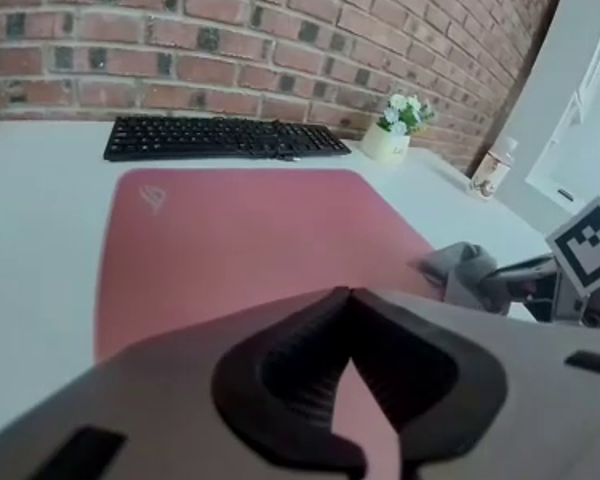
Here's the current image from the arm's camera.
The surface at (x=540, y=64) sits 57.2 centimetres from the camera.
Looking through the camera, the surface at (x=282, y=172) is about 39.2 centimetres away.
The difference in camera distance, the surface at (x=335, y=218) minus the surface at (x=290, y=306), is 23.7 centimetres.
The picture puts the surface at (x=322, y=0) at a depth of 32.4 centimetres.
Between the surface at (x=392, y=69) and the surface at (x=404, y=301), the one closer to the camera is the surface at (x=404, y=301).
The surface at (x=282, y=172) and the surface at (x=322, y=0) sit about 36.2 centimetres from each other.
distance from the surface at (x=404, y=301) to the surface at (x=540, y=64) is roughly 141.1 centimetres
